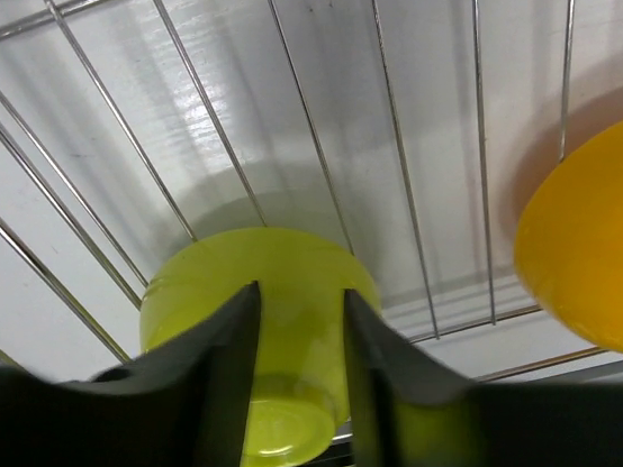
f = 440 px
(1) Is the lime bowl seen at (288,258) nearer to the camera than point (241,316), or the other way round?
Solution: Point (241,316)
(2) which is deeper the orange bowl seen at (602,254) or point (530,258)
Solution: Point (530,258)
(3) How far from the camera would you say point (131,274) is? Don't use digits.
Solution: Twenty-two centimetres
